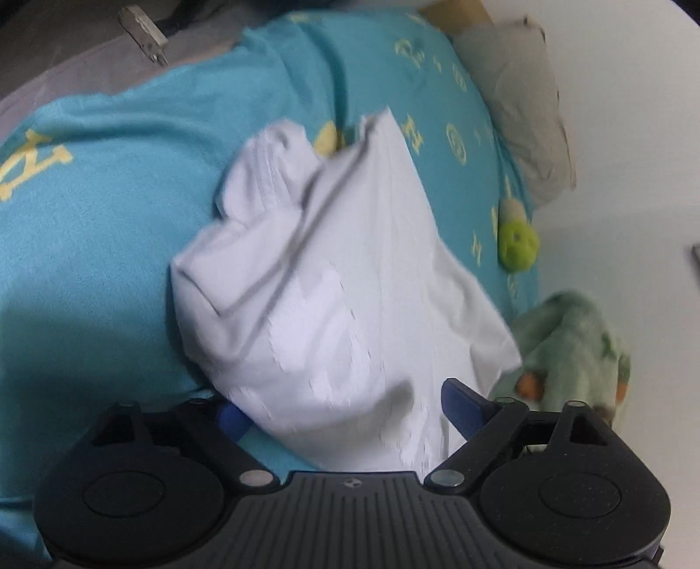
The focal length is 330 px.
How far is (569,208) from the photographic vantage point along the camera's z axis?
1.22 m

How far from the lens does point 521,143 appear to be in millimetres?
896

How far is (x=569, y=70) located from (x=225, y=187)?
1.34 meters

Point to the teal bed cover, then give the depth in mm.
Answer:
(101, 210), 109 mm

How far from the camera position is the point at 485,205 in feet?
1.95

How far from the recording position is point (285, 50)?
209mm

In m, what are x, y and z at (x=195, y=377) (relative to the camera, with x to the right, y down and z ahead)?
(-0.073, 0.034, 0.136)

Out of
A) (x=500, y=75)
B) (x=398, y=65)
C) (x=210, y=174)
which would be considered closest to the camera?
(x=210, y=174)

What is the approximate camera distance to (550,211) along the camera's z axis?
1282 mm

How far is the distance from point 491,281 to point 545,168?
0.72 m

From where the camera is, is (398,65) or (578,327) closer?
(398,65)

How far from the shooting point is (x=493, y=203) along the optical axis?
67.3cm

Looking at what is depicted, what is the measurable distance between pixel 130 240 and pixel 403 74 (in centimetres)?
43.1

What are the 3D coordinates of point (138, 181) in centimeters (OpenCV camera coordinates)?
(-10.2, -5.8, 12.2)

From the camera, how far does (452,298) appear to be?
27.8cm

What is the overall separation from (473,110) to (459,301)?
0.70m

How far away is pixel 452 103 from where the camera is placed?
21.94 inches

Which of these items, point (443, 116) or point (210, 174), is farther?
point (443, 116)

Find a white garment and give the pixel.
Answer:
(332, 272)
